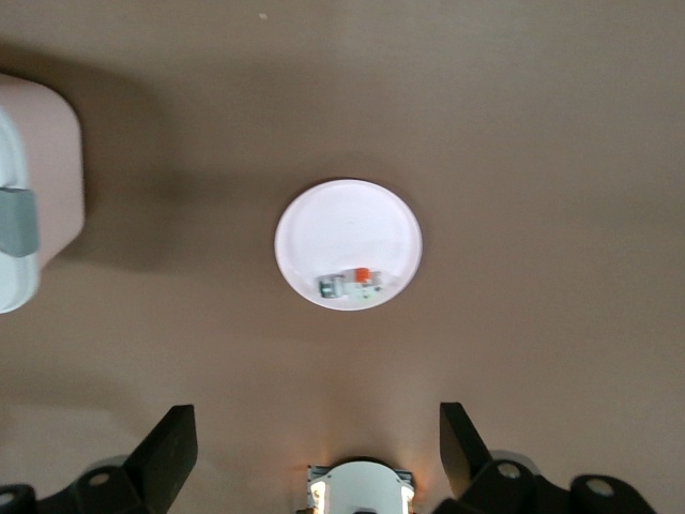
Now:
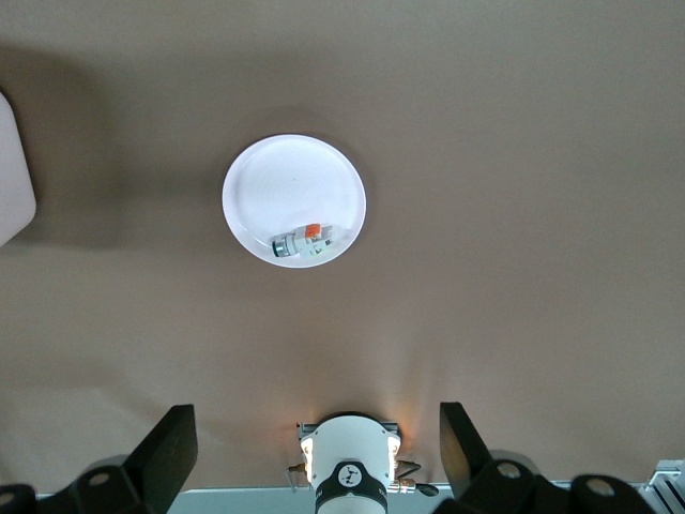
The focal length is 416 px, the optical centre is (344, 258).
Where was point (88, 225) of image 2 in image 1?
[131, 245]
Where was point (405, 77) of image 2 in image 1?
[475, 137]
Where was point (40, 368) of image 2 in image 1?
[50, 385]
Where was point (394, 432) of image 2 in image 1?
[407, 481]
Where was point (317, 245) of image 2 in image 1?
[366, 291]
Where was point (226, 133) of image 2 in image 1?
[290, 171]
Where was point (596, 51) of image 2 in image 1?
[661, 134]
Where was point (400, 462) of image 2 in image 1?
[412, 512]
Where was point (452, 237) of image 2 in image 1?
[496, 294]
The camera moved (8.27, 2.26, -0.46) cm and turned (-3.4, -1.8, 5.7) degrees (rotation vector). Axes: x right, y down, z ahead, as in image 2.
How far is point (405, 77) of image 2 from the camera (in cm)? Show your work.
Same point in image 1: (475, 137)
Lens distortion: small
Corrected for the turn = (475, 137) rotated by (3.4, 1.8, -5.7) degrees = (478, 95)
Disparity in x = 478 − 405 = 73 px
Pixels from centre = 478 − 344 = 134 px
Depth = (focal length × move right − pixels from centre × move ahead) / disparity = (416 × 8.27 − 134 × (-0.46)) / 73 = (3440.32 − (-61.64)) / 73 = 3501.96 / 73 = 48.0 cm
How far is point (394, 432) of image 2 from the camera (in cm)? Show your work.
Same point in image 1: (407, 481)
Lens distortion: small
Corrected for the turn = (407, 481) rotated by (3.4, 1.8, -5.7) degrees = (439, 444)
Disparity in x = 439 − 394 = 45 px
Pixels from centre = 439 − 344 = 95 px
Depth = (focal length × move right − pixels from centre × move ahead) / disparity = (416 × 8.27 − 95 × (-0.46)) / 45 = (3440.32 − (-43.7)) / 45 = 3484.02 / 45 = 77.4 cm
